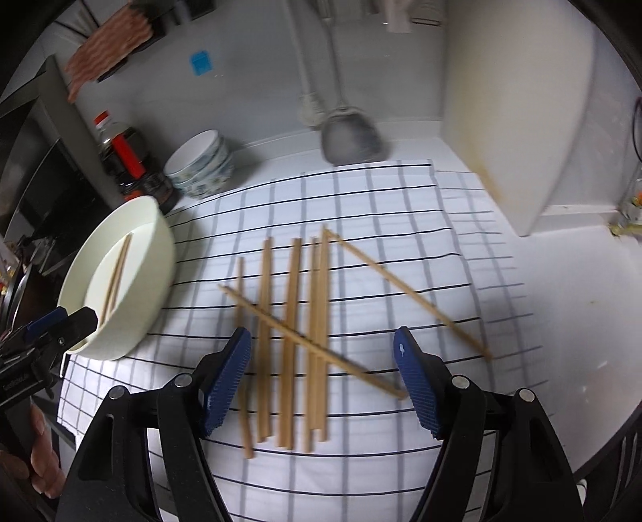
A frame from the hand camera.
Q: Distance of the checked cloth at (401, 224) from the lens?
A: The depth is 298 millimetres.
Q: I'd like the distance from the camera to the wide cream bowl at (157, 257).
A: Looks like 267 millimetres.
Q: Can you tell if the spot at pixel (161, 370) is closer to the camera than the spot at pixel (442, 129)? Yes or no?
A: Yes
Q: what is distance of the spot at pixel (295, 468) to the camera
A: Roughly 171 millimetres.
Q: closer to camera: the spot at pixel (260, 90) or the spot at pixel (225, 361)?
A: Looks like the spot at pixel (225, 361).
Q: what is distance of the spot at pixel (265, 216) to the camera
A: 344 millimetres, roughly.
Q: If I'm looking through this camera, how far away is the spot at pixel (319, 207)?
A: That's 334 millimetres.
Q: For the log: distance between the wide cream bowl at (157, 257) and the checked cloth at (401, 224)?
A: About 317 millimetres apart.
